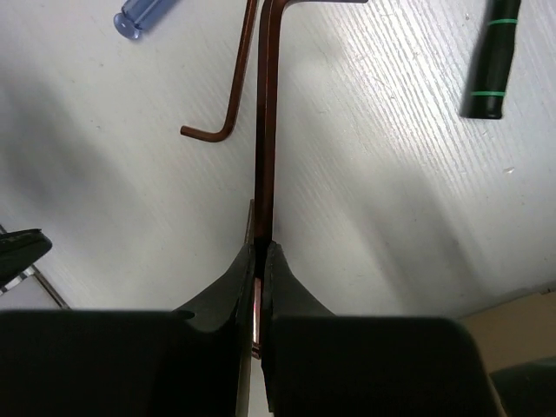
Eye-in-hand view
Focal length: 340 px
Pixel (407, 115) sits 8.0 inches from the camera.
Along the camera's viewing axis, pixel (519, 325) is 7.9 inches out.
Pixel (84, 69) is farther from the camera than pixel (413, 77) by 1.2 inches.
